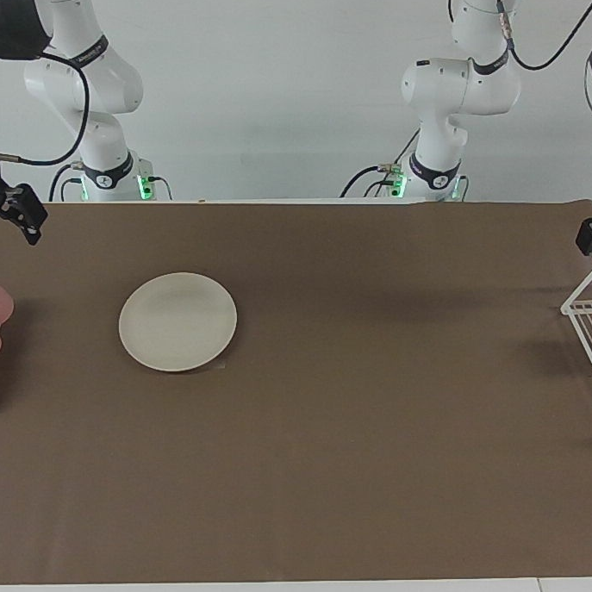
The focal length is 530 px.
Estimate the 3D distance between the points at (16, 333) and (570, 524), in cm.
103.1
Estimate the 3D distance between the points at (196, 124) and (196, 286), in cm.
90.8
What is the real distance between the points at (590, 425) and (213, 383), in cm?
67.9
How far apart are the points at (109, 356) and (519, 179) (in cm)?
173.9
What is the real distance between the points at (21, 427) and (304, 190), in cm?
142.5
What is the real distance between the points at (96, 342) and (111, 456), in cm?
23.2
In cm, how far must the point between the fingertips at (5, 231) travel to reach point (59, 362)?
32.8
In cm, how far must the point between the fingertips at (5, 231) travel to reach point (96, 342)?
33.0
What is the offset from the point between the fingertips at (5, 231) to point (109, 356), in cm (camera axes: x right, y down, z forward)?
6.3, 20.0, 26.3
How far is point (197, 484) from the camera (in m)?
0.86
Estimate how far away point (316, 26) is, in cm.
154.2
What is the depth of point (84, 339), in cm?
102.0
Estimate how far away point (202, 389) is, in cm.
96.5
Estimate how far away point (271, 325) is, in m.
1.05
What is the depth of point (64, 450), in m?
0.90
